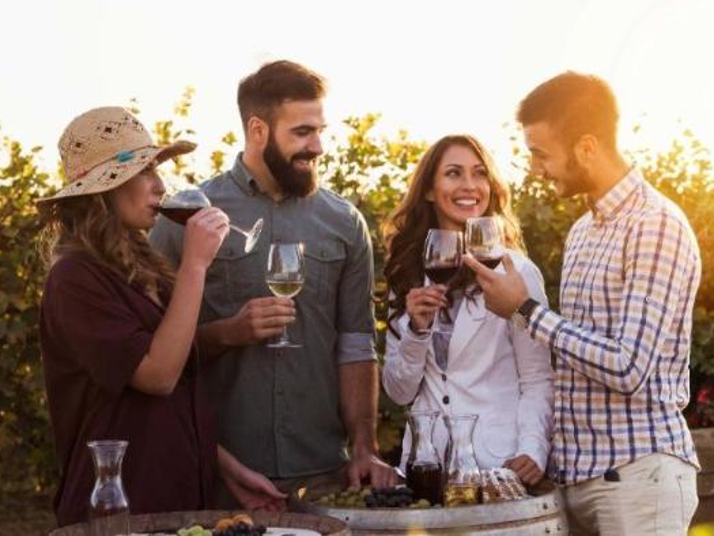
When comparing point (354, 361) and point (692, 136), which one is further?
point (692, 136)

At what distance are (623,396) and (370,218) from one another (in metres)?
2.68

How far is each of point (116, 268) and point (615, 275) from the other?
137cm

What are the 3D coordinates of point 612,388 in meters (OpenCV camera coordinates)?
(0.70, 0.33, 3.40)

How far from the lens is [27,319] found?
18.3 feet

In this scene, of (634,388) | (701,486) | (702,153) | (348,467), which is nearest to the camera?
(634,388)

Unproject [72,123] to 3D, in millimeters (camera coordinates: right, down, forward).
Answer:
(-842, -429, 3697)

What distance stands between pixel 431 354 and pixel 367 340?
1.30 feet

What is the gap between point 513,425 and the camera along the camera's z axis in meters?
3.69

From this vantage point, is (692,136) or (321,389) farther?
(692,136)

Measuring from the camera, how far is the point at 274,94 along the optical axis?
4.06 meters

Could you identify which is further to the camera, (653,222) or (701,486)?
(701,486)

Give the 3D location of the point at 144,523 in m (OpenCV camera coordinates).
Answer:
(-0.52, 0.63, 3.08)

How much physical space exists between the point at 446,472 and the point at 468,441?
0.11 m

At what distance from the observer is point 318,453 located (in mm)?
4140

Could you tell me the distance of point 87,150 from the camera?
363cm

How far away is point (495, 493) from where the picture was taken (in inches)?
130

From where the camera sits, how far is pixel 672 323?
3426mm

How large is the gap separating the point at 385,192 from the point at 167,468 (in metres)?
2.93

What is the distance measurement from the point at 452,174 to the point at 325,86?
1.71ft

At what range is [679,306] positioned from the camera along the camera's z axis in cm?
340

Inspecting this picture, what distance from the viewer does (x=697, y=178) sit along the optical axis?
7433 millimetres

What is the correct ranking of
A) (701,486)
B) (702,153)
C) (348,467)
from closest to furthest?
(348,467) < (701,486) < (702,153)
